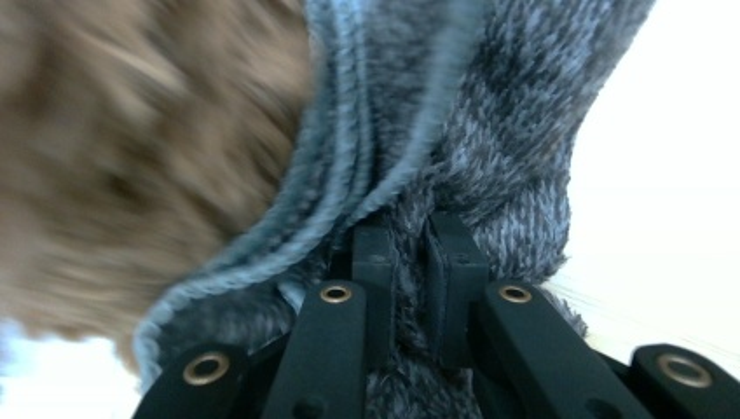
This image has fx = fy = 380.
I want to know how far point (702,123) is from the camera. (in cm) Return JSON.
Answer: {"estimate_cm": 15.2}
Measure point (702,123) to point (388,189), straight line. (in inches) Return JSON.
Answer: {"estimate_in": 5.7}
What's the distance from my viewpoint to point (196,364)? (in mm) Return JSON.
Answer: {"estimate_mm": 58}
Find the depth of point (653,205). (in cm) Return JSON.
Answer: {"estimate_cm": 14.4}
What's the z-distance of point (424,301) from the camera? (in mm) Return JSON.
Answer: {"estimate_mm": 94}
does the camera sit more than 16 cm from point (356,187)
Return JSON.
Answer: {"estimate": false}
